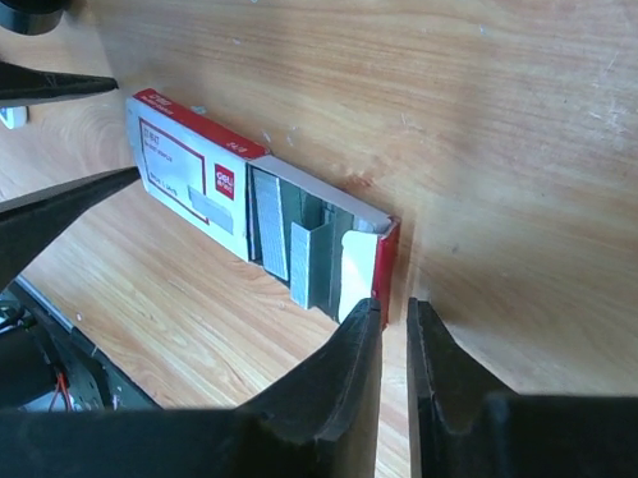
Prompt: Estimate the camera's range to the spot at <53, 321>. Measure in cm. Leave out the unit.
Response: 47.7

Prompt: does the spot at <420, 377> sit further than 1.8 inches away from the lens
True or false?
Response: True

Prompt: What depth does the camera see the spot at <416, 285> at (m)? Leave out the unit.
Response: 0.149

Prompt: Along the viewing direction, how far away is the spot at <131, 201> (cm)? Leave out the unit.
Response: 27.7

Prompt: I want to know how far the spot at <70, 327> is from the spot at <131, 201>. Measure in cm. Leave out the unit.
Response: 22.5

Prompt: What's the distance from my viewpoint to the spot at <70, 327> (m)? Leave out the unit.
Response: 0.457

